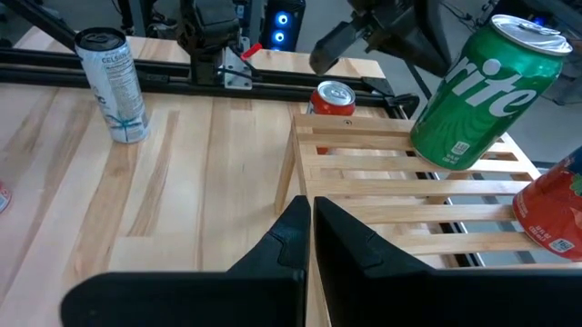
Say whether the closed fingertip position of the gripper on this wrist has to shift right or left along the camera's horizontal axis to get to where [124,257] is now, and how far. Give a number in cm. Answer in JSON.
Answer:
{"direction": "left", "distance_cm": 20.3}

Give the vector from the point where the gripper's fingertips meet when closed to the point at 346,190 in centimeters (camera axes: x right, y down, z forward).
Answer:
(3.7, 0.6, 13.7)

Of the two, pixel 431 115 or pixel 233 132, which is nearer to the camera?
pixel 431 115

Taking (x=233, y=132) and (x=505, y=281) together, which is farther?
(x=233, y=132)

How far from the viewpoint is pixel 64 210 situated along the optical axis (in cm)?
36.7

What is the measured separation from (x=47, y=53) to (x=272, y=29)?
156.8 cm

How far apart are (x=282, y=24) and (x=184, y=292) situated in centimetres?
206.2

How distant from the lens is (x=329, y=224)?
3.15 inches

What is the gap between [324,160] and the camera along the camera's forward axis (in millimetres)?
264

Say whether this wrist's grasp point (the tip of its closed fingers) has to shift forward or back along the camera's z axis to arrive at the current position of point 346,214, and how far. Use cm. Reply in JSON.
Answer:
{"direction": "back", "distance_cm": 2.1}

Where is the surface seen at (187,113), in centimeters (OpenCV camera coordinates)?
(-17.8, -8.3, 51.6)

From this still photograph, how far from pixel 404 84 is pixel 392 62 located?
32.2 cm

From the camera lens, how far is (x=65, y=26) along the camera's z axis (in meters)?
0.444

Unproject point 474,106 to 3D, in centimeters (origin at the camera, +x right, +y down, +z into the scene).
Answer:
(13.9, -4.1, 22.0)

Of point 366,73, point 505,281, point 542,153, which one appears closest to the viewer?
point 505,281

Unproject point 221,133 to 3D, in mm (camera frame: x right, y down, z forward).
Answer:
(-115, -46, 498)

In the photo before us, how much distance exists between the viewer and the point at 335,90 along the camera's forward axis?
41.8cm

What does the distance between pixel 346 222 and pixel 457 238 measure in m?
0.196

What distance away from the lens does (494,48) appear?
0.197m

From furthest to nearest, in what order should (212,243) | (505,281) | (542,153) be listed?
(542,153)
(212,243)
(505,281)

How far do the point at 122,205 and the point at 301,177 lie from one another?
10.46 inches

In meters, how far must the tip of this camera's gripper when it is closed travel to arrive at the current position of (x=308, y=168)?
0.147

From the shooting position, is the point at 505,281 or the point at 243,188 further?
the point at 243,188

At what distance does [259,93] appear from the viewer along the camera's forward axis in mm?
564

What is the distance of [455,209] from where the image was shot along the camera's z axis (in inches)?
9.85

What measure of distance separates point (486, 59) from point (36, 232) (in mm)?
482

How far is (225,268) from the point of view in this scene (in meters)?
0.354
